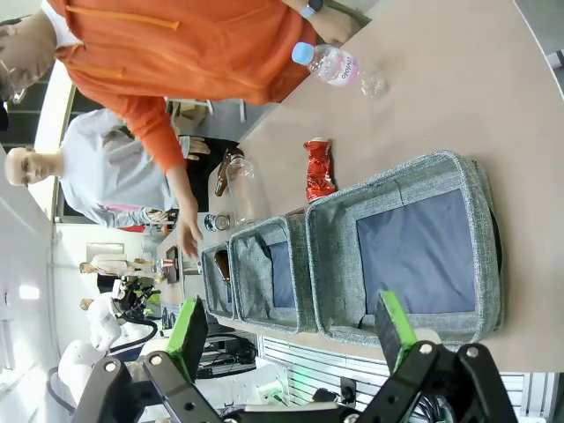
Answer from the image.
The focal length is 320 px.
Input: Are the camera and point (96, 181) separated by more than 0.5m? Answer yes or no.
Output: yes
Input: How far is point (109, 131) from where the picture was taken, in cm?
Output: roughly 104.7cm
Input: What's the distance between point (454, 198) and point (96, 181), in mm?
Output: roughly 1161mm
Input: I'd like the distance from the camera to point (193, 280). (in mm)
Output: roughly 2931mm
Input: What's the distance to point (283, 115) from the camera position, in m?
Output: roughly 0.776m
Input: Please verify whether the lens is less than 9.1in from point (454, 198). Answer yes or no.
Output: no
